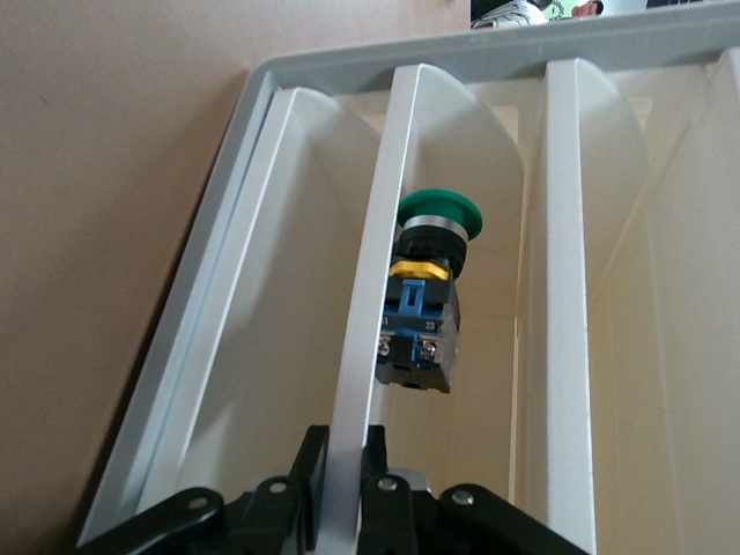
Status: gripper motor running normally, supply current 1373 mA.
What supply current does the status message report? 1373 mA
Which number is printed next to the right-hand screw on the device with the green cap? 23
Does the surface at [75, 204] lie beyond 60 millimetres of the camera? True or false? True
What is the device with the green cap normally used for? It is pressed by hand to switch an electrical circuit or start a machine.
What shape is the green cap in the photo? It is round and slightly domed, like a mushroom head.
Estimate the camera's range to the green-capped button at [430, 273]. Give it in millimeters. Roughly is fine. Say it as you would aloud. One hundred fifty-nine millimetres
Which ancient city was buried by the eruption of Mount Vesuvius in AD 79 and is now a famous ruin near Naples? Pompeii
